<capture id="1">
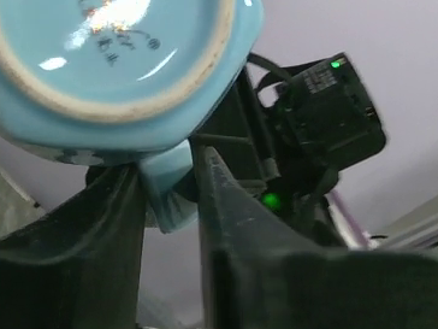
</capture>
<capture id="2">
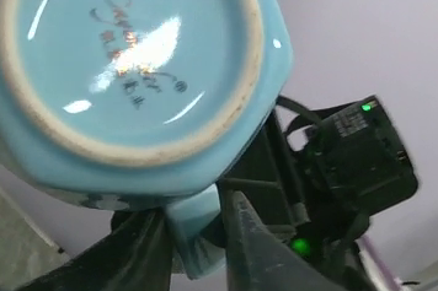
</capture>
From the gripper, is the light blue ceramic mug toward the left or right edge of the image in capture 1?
left
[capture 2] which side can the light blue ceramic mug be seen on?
left
